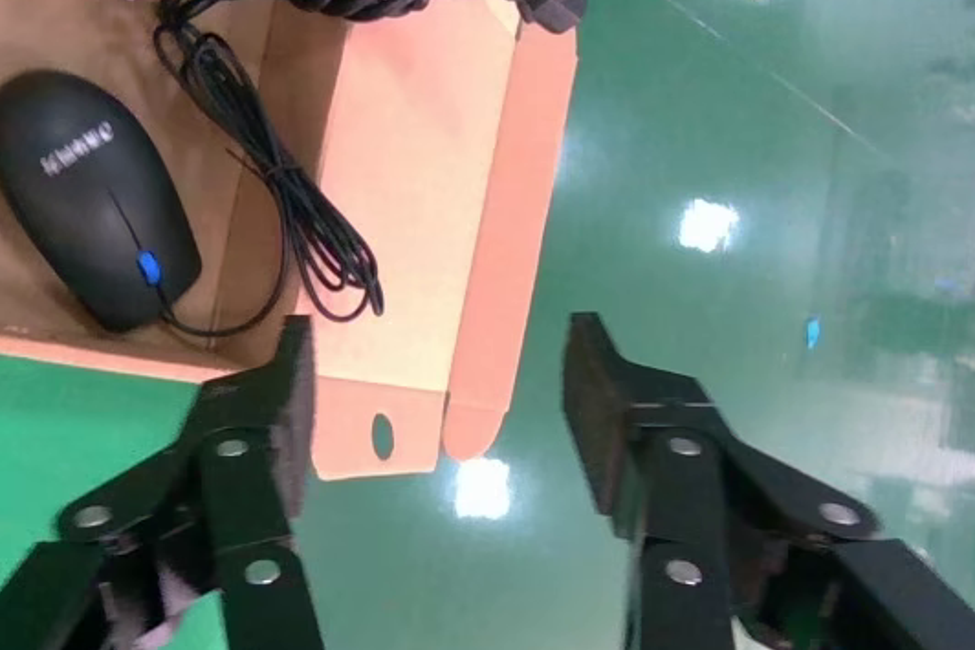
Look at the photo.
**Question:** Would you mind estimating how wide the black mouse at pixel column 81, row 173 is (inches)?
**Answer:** I'd put it at 2.3 inches.

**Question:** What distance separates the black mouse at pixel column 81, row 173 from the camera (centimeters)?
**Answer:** It's 30.3 centimeters away.

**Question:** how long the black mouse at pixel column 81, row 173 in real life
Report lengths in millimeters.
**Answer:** Somewhere around 104 millimeters.

